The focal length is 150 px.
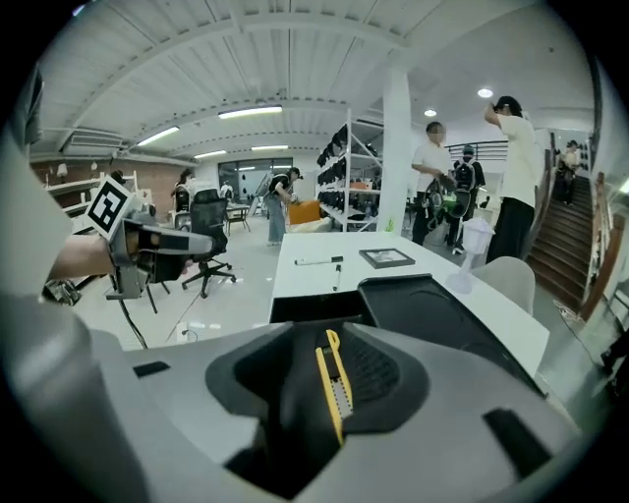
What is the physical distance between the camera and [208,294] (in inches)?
55.98

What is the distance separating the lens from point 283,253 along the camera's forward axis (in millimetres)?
500

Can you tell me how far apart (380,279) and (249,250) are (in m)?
2.85

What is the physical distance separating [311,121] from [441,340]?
4.87 meters

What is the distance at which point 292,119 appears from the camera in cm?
318.2

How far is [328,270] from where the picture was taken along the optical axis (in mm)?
399

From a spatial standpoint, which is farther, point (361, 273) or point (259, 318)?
point (259, 318)

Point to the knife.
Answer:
(337, 390)

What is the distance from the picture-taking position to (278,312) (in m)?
0.21

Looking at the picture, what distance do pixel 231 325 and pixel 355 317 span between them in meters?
1.30

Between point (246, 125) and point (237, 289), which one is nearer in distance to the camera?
point (237, 289)

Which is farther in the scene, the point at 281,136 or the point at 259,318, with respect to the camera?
the point at 281,136

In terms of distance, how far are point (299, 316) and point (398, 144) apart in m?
2.03

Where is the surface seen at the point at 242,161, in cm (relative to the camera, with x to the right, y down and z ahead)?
(-290.6, -350.0, 494.4)

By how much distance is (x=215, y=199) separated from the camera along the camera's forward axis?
160.4 centimetres

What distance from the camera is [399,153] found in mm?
1424

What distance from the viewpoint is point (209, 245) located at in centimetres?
19.9

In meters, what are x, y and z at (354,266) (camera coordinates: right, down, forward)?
(0.109, 0.045, 0.422)
